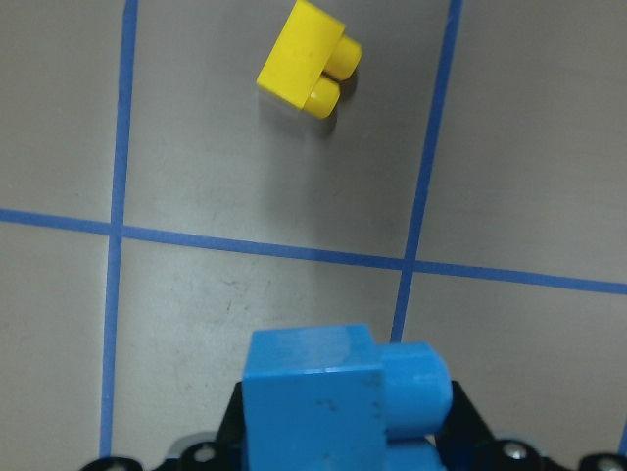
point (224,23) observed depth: 13.4 in
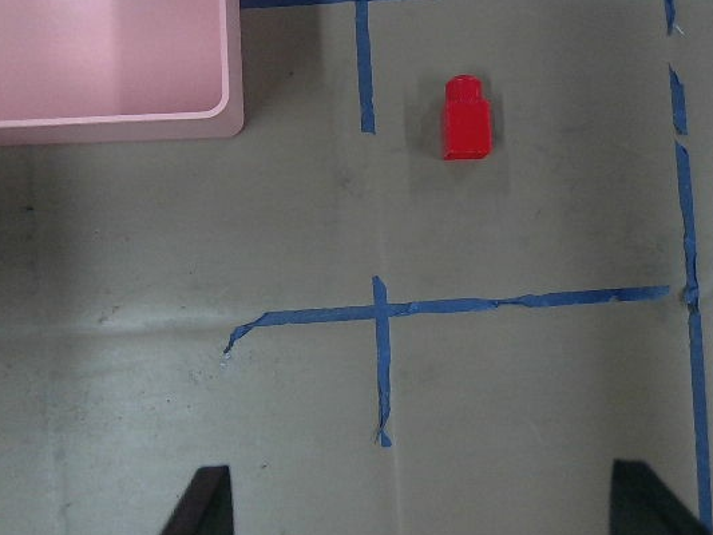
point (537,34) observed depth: 18.3 in
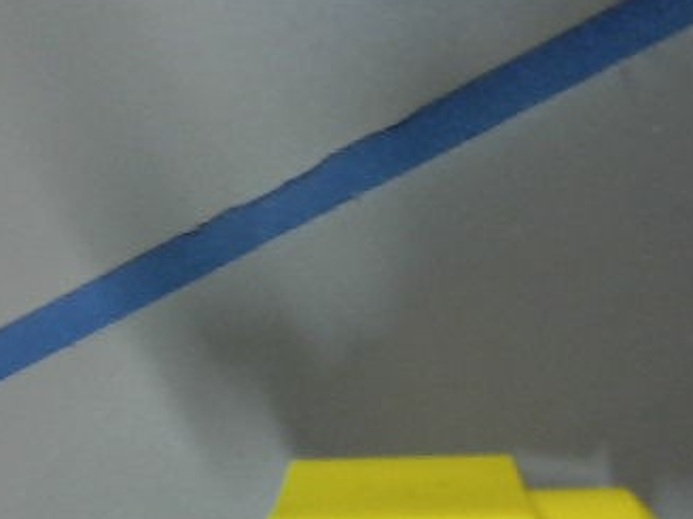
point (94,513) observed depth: 8.6 in
